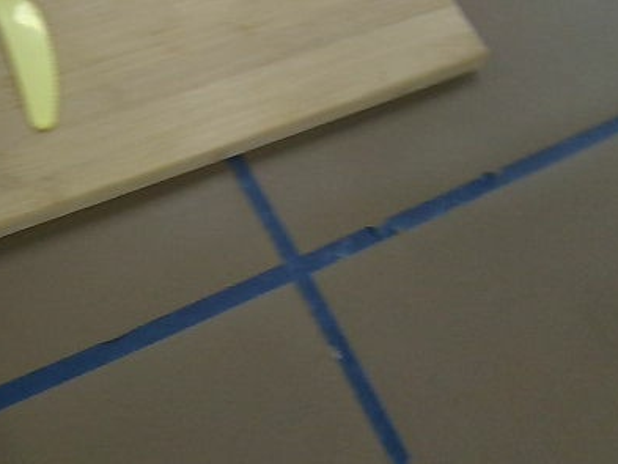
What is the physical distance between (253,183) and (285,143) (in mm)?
30

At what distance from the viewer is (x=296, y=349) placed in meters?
0.357

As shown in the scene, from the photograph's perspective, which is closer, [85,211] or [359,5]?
[85,211]

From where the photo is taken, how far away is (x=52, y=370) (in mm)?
321

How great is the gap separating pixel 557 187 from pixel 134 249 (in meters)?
0.241

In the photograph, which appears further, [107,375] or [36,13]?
[36,13]

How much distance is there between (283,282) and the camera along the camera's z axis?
366mm

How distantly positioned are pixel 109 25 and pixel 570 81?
0.914 ft

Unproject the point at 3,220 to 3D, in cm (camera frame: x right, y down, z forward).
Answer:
(-13.7, -0.5, 31.9)

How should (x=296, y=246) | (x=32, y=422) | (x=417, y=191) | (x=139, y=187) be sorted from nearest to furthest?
(x=32, y=422), (x=139, y=187), (x=296, y=246), (x=417, y=191)

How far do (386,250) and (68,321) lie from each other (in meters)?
0.163

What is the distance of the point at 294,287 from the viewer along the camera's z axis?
36.7 centimetres

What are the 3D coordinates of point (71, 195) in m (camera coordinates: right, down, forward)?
(-0.110, -0.016, 0.331)

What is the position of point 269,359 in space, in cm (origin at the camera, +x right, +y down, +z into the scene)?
(-1.9, 6.0, 35.1)

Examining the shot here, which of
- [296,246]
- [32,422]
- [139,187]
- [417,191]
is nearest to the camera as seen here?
[32,422]

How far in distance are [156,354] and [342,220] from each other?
118 millimetres

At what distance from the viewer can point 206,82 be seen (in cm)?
36.9

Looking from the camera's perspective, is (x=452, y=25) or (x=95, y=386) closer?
(x=95, y=386)

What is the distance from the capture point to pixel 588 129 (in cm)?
45.0

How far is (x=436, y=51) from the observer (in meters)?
0.416

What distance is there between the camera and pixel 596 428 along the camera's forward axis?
1.267ft

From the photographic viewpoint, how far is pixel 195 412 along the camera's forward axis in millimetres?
334

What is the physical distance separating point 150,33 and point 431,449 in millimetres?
247
